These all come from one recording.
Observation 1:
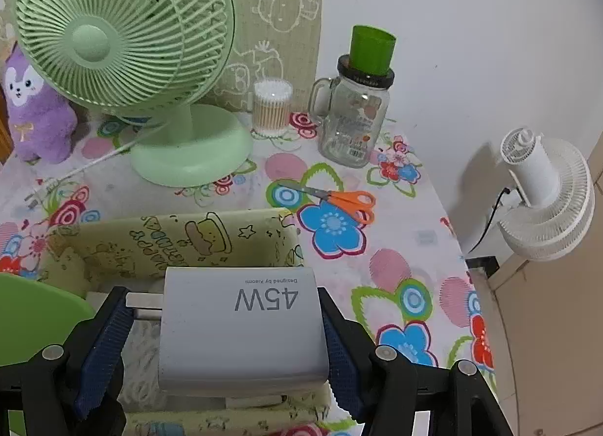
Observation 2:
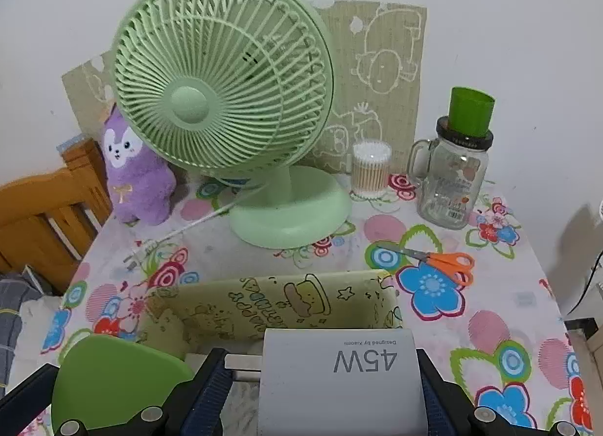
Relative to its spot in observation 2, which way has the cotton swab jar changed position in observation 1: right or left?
left
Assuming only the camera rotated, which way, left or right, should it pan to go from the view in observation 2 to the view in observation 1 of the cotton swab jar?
right
